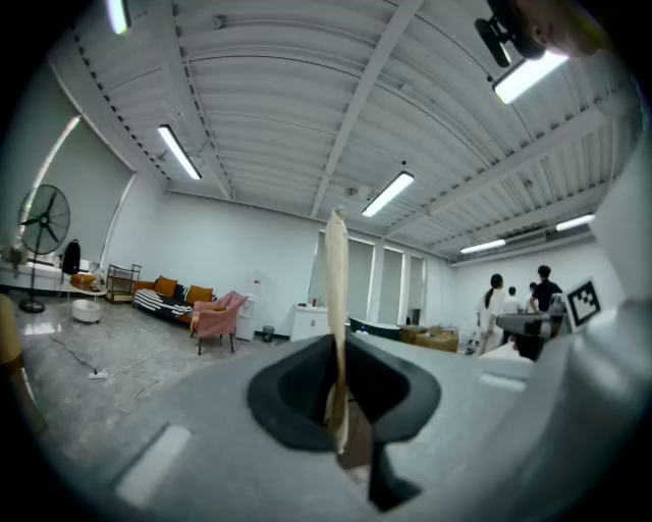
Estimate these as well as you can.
Prompt: Work out whether point [397, 155] or point [375, 194] is the more distant one.
(1) point [397, 155]
(2) point [375, 194]
Response: 2

Prompt: Figure out whether point [308, 285] or point [454, 308] is nearer the camera.
(1) point [454, 308]
(2) point [308, 285]
Response: 2

Prompt: what's the real distance point [408, 225] to point [308, 285]
(1) 8 ft
(2) 29 ft
(3) 19 ft
(4) 12 ft
Response: 1

Prompt: What is the distance between point [454, 308] and point [442, 301], measured point to point? A rough figure will do.
Response: 2 ft

